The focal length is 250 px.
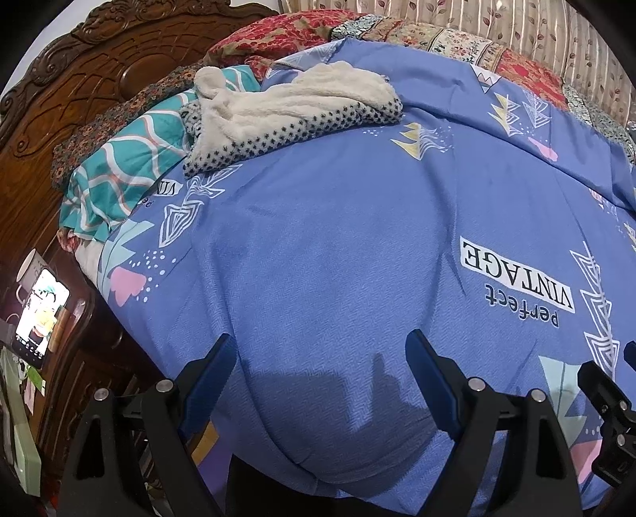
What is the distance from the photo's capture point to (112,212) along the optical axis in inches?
12.03

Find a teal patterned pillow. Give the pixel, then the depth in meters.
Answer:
[119,170], 0.291 meters

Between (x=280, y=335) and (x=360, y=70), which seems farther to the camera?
(x=360, y=70)

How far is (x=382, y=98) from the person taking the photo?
0.368 meters

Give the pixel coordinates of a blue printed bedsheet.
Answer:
(338,238)

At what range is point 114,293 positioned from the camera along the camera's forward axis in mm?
241

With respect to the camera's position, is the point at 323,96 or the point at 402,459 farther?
the point at 323,96

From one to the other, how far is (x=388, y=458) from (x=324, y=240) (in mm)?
199

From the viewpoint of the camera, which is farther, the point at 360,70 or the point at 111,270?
the point at 360,70

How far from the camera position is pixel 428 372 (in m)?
0.090

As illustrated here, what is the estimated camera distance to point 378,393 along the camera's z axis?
0.153 m

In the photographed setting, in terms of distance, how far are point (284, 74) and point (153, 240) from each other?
565 mm

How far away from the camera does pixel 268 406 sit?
0.157 metres

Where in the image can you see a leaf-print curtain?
(557, 35)

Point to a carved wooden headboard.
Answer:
[80,80]

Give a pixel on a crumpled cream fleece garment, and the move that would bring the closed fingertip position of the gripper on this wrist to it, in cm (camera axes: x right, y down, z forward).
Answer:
(294,107), offset (-4.4, -33.2, 24.2)

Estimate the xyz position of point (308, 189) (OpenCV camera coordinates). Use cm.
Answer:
(-1.2, -9.9, 28.9)

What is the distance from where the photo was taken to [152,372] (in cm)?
40.0

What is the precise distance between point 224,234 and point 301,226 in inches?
3.44

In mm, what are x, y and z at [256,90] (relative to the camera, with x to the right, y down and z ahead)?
(-168, -493, 523)

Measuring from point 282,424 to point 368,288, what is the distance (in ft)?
0.421

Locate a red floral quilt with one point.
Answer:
(278, 35)

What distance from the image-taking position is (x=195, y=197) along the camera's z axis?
313 mm
